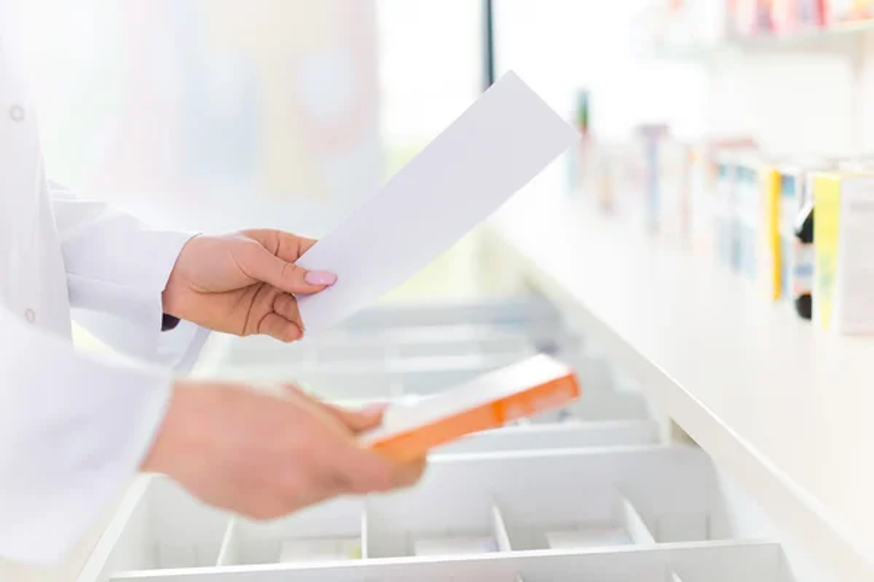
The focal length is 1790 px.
<question>Next: overall length of the white paper at (434,198). A rough figure will do. Write numbers in words.</question>
<answer>one hundred ninety-eight millimetres</answer>
<question>The orange box at (475,408) and the white paper at (434,198): which is further from the camera?</question>
<answer>the white paper</answer>
<question>What is the distance between the orange box at (475,408) and the white paper at (434,198), measured point to point? A rough figure will do. Write numbers in words.</question>
<answer>two hundred fifty-four millimetres</answer>
